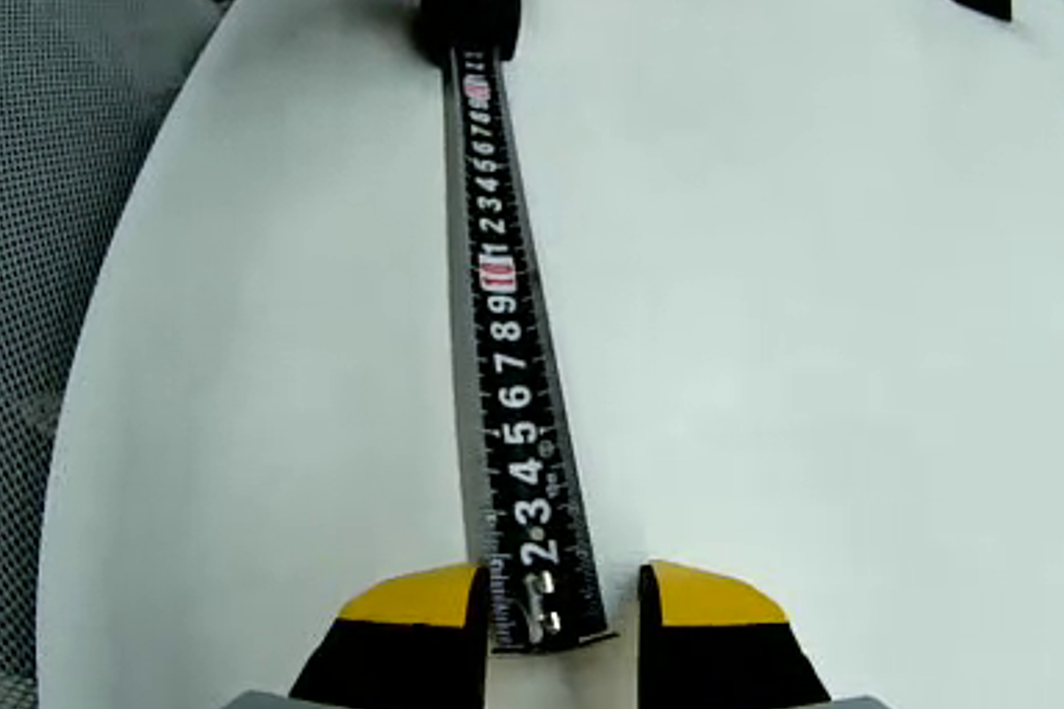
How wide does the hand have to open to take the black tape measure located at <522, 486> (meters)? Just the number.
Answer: 0.027
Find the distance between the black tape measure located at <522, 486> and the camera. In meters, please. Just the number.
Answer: 0.134
